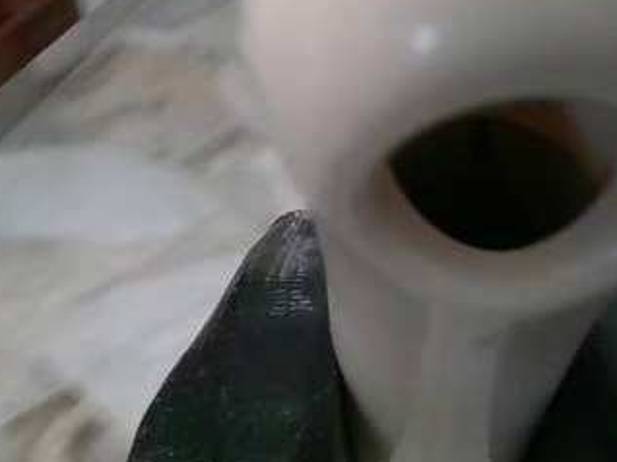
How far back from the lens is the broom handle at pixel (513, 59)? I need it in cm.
It's roughly 5.4 cm from the lens.

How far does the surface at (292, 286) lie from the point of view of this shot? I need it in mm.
Approximately 73 mm.

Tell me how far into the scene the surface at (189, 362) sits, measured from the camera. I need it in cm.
Its depth is about 7.1 cm.

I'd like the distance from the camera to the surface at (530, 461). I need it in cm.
Close to 7.6 cm.

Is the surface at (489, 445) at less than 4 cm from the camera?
no

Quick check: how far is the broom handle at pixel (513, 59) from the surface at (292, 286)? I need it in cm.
About 3.0 cm.

